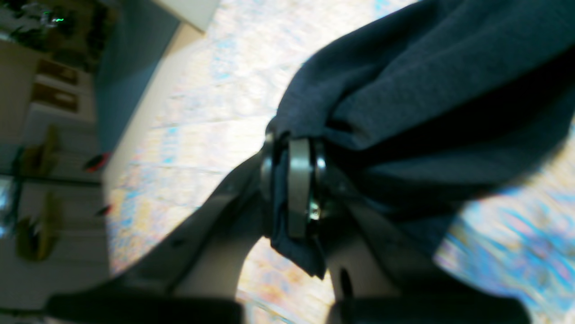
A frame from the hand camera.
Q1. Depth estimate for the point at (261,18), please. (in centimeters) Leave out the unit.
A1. 44.3

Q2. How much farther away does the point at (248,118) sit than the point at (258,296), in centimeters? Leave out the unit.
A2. 7.2

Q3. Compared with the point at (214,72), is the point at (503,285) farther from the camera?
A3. No

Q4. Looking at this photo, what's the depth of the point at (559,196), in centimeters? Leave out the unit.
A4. 16.9

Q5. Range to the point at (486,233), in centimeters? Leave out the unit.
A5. 19.1

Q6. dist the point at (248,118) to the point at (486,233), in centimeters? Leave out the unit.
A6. 35.5

